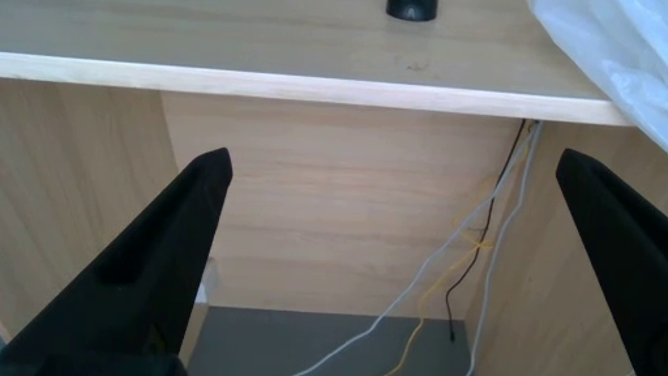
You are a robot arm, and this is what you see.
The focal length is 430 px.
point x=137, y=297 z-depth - 8.1 cm
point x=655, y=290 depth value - 8.3 cm
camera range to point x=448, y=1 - 42.8 cm
